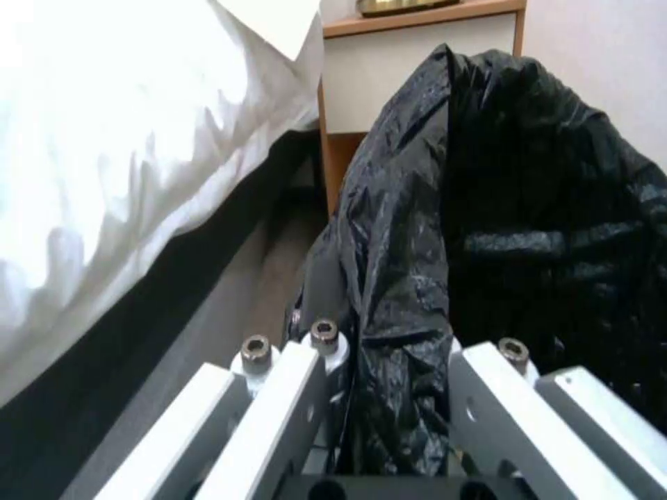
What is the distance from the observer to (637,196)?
179mm

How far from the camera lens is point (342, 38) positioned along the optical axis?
0.650m

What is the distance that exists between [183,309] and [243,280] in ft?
0.899

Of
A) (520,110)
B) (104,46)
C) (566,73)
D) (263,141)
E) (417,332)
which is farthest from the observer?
(566,73)

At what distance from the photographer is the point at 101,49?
0.282 meters

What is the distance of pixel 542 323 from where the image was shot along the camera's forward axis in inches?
8.10

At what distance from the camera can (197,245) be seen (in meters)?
0.461

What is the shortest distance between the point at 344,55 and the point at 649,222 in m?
0.576

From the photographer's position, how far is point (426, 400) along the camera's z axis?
0.301 feet

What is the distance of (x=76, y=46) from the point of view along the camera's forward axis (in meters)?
0.263

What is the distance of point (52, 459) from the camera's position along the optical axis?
0.286m

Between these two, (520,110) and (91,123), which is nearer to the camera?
(520,110)

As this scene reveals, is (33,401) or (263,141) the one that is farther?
(263,141)

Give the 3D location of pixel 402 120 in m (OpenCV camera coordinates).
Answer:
(0.028, -0.041, 0.138)

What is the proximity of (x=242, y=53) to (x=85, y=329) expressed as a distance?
12.50 inches

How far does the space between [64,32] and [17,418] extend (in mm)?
225

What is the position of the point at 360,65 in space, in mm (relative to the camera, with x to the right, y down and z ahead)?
(50, -276, 660)

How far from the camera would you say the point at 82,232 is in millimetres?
251

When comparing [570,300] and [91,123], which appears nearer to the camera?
[570,300]

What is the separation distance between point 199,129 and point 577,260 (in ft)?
1.195

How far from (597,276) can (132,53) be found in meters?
0.385

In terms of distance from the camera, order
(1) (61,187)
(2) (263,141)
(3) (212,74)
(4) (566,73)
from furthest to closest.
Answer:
(4) (566,73) → (2) (263,141) → (3) (212,74) → (1) (61,187)

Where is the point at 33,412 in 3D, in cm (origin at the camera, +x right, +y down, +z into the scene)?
(-24.1, 9.5, 26.8)
